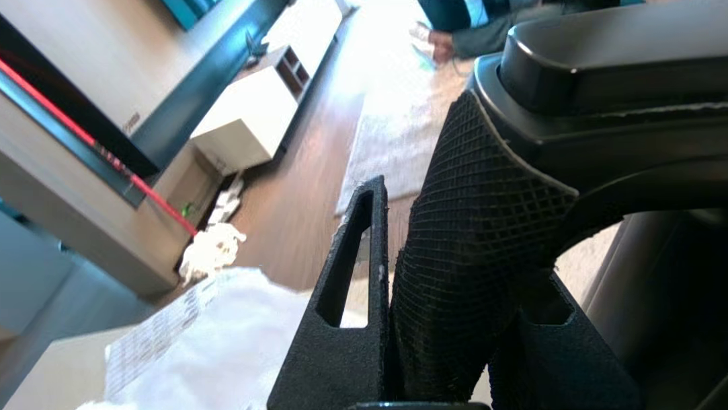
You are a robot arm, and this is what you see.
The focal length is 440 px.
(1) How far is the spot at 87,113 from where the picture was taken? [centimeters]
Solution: around 212.3 centimeters
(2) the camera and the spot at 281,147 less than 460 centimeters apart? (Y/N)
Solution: Y
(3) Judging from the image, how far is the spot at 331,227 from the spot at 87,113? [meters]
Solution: around 1.283 meters
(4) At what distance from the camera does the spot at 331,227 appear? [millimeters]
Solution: around 2053 millimeters
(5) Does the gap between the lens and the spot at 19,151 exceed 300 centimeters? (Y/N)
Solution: N
